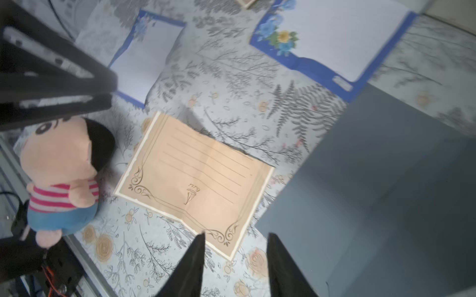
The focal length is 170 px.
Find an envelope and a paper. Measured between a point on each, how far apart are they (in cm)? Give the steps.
Envelope: at (386, 193), depth ≈ 18.4 cm
Paper: at (198, 180), depth ≈ 25.1 cm
Offset across the image ≈ 22.3 cm
Depth offset = 25.1 − 18.4 = 6.7 cm
Straight-line distance = √(offset across the image² + depth offset²) = √(22.3² + 6.7²) = 23.3 cm
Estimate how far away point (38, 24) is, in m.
0.108
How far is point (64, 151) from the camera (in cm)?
22.8
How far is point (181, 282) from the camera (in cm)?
6.2
